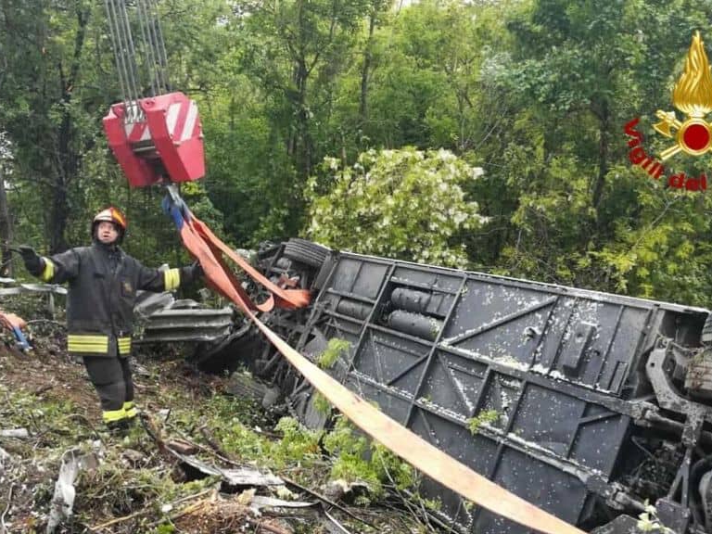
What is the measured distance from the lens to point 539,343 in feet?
14.2

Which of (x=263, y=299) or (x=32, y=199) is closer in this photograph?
(x=263, y=299)

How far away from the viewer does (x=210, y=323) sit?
23.3 ft

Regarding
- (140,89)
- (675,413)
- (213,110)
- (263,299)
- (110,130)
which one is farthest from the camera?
(213,110)

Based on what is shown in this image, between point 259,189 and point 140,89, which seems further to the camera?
point 259,189

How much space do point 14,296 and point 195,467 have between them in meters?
5.36

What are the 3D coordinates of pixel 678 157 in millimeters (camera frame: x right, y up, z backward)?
(4664, 1593, -9014)

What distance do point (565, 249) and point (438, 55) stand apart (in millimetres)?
5210

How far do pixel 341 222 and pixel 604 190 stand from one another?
4.25 m

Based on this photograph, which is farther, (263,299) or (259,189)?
(259,189)

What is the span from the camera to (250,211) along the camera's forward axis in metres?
11.8

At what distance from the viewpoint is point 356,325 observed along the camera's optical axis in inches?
234

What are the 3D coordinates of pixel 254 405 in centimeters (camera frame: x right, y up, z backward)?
(-109, -149, -651)

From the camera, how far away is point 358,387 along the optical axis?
5.52 meters

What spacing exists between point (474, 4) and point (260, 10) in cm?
483

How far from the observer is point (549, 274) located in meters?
9.62

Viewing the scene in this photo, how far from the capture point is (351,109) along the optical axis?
39.7 feet

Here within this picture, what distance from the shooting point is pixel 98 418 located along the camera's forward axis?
459cm

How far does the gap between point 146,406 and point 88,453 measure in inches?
93.9

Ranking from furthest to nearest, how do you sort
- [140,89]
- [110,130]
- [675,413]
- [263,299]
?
1. [140,89]
2. [263,299]
3. [110,130]
4. [675,413]

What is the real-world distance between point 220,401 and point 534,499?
357 centimetres

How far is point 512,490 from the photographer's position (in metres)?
4.10

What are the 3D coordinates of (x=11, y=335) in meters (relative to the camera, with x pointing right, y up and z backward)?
(-3.33, -0.66, -5.76)
